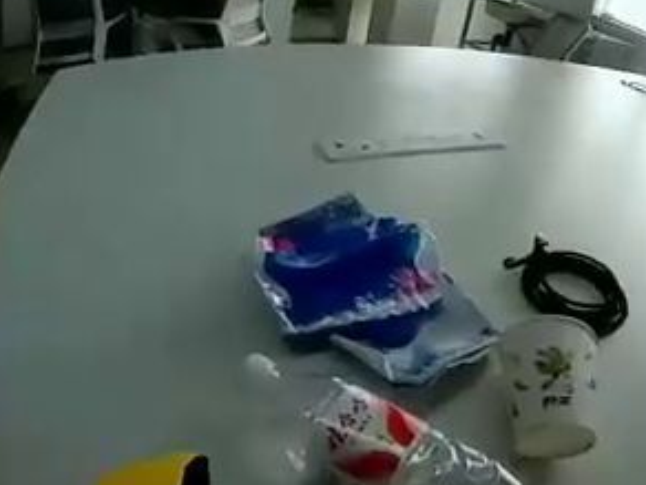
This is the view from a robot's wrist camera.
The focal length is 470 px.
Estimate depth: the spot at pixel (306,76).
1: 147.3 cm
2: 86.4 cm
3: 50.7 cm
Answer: 2: 86.4 cm
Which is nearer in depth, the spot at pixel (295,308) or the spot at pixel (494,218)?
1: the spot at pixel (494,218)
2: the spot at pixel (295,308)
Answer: 2: the spot at pixel (295,308)
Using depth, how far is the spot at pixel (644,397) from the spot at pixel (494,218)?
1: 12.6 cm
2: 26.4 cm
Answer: 2: 26.4 cm
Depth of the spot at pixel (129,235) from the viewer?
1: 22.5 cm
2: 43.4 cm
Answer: 2: 43.4 cm
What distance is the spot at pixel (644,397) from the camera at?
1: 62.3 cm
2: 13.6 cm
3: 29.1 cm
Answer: 3: 29.1 cm
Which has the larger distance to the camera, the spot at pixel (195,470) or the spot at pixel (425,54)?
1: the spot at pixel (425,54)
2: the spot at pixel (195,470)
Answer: 1: the spot at pixel (425,54)
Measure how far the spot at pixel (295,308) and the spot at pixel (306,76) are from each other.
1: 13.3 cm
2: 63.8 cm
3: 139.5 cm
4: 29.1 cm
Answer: 2: 63.8 cm
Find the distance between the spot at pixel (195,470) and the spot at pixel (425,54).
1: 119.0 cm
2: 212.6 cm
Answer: 1: 119.0 cm
